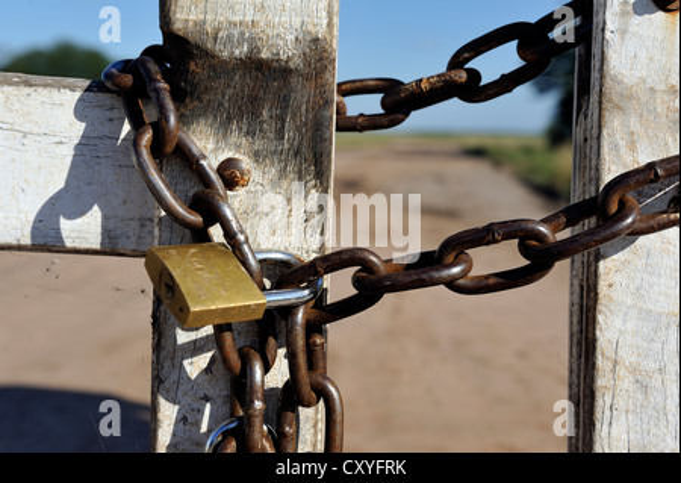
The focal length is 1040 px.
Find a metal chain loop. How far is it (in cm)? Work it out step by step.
Location: (497, 238)
Edges: (445, 285), (554, 239)
Apparent size = √((554 - 445)² + (285 - 239)²) = 118 px
Physical size ≈ 5.0 cm
Distance = focal length · physical size / apparent size = 1040 · 5.0 / 118 = 44.1 cm
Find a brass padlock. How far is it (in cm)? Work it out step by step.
Location: (218, 285)
Edges: (150, 277), (318, 294)
Apparent size = √((318 - 150)² + (294 - 277)²) = 169 px
Physical size ≈ 6.8 cm
Distance = focal length · physical size / apparent size = 1040 · 6.8 / 169 = 41.8 cm
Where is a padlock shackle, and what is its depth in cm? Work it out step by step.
Location: (292, 292)
Edges: (265, 250), (304, 303)
Apparent size = √((304 - 265)² + (303 - 250)²) = 66 px
Physical size ≈ 2.8 cm
Distance = focal length · physical size / apparent size = 1040 · 2.8 / 66 = 44.1 cm
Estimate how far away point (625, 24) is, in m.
0.467
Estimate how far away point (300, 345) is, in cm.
44.2
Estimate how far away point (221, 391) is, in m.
0.463
